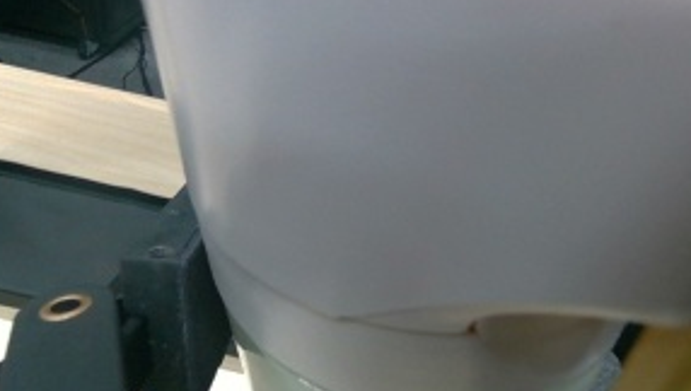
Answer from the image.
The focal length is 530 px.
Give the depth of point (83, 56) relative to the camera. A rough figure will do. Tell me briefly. Somewhere near 1742 millimetres.
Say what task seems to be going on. Unclear; perhaps handling a container
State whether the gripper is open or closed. Can't tell for sure
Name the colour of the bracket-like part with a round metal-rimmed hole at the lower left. The part with the metal-rimmed hole is black or very dark.
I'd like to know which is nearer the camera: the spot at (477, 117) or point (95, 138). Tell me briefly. Closer: the spot at (477, 117)
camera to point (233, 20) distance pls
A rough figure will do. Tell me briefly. It's 45 millimetres away.
